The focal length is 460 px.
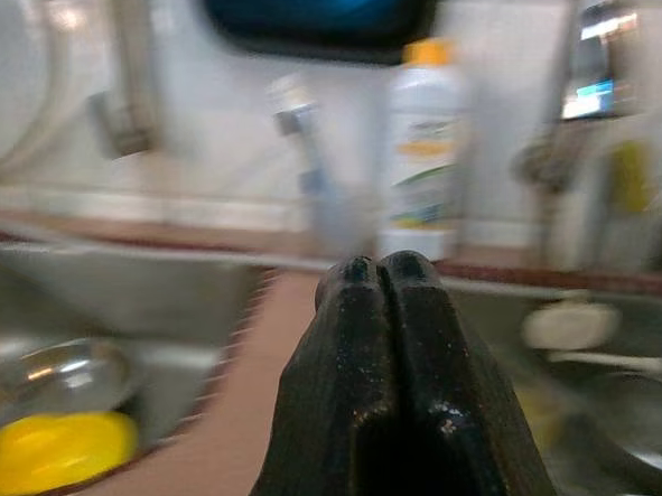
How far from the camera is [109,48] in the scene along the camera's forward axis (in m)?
0.54

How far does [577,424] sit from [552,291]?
0.429 feet

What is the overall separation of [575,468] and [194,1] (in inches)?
24.82

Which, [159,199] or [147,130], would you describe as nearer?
[147,130]

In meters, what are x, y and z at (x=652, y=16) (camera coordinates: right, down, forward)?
(0.319, -0.230, 0.436)

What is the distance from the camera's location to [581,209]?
0.47m

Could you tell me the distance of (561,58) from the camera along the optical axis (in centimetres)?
47.8

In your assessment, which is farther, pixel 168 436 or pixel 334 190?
pixel 334 190

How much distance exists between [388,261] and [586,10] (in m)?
0.35

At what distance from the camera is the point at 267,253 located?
510mm

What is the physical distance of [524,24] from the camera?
0.47 meters

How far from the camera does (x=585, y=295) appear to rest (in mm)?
466

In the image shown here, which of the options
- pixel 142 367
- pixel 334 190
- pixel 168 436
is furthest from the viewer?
pixel 142 367

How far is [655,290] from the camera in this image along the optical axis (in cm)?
47.1

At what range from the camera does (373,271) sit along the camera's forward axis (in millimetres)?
88

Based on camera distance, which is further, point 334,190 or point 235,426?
point 334,190

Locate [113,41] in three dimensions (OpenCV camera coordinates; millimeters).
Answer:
(-262, -249, 537)

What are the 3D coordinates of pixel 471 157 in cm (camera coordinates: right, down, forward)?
(16.4, -10.6, 52.1)

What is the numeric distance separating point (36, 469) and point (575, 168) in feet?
1.84

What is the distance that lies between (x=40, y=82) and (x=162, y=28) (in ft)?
0.58

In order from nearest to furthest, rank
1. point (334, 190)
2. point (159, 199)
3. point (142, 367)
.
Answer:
1. point (334, 190)
2. point (142, 367)
3. point (159, 199)

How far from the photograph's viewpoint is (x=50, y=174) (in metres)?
0.60

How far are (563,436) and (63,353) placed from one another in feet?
1.85
